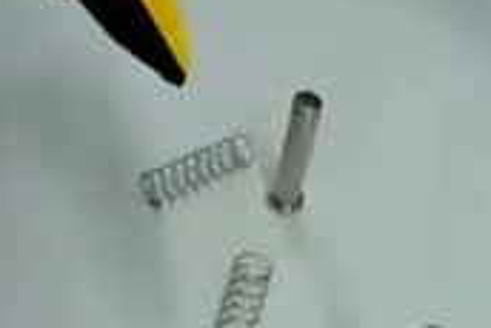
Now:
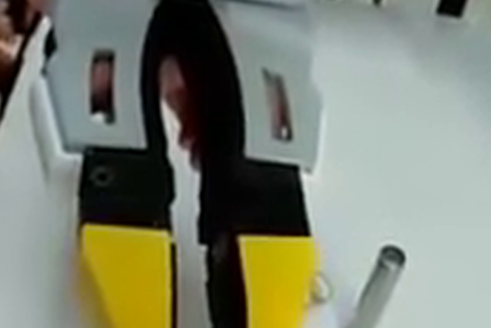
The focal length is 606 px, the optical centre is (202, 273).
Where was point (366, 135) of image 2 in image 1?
[276, 3]
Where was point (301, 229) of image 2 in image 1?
moved
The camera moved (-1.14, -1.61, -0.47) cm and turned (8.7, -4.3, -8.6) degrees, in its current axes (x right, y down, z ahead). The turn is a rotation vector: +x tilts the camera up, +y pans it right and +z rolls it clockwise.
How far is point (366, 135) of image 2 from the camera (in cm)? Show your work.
Match in image 1: (276, 3)
Lens distortion: too large to triangulate
Estimated depth ≈ 39.5 cm
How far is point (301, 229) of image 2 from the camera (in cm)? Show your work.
Match in image 1: it moved, so can't triangulate
Estimated depth ≈ 15.2 cm
